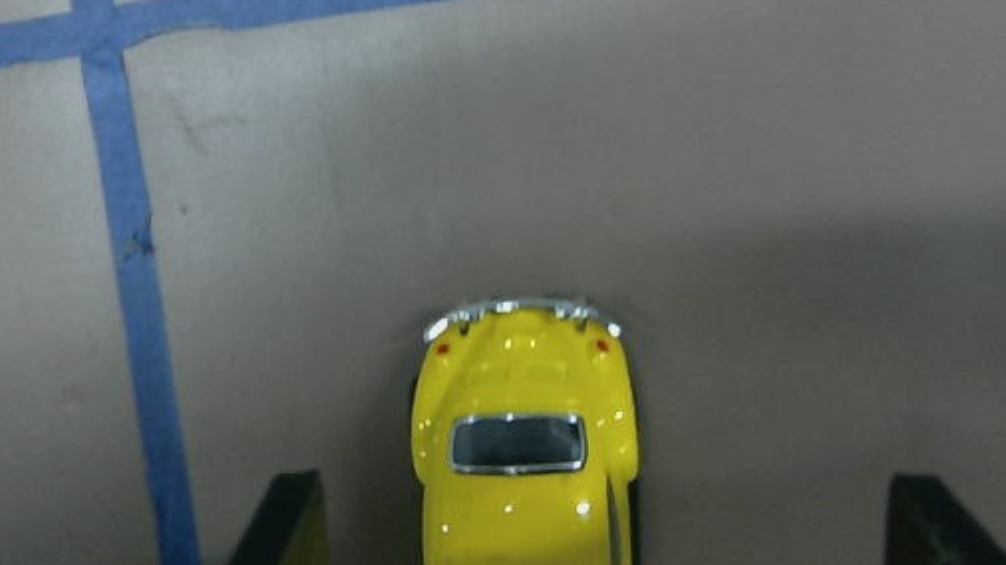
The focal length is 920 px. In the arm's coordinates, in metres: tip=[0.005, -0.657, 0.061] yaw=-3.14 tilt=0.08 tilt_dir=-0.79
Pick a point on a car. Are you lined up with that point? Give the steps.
Car: at (523, 410)
Where the gripper would land: (595, 453)
Offset right in the image: about -0.014 m
Offset up in the image: about 0.008 m
Image right, in the arm's axes = (cos(yaw), sin(yaw)) = (cos(-3.14), sin(-3.14)) = (-1.000, -0.002)
Image up, in the arm's axes = (-sin(yaw), cos(yaw)) = (0.002, -1.000)
Move = offset right * image right + offset up * image up = -0.014 * (-1.000, -0.002) + 0.008 * (0.002, -1.000) = (0.014, -0.008) m
New position = tip + move = (0.005, -0.657) + (0.014, -0.008) = (0.019, -0.665) m
Length of the move = sqrt(0.014^2 + (-0.008)^2) = 0.016 m
Lined up (within 0.02 m)? 0.016 < 0.02, so yes
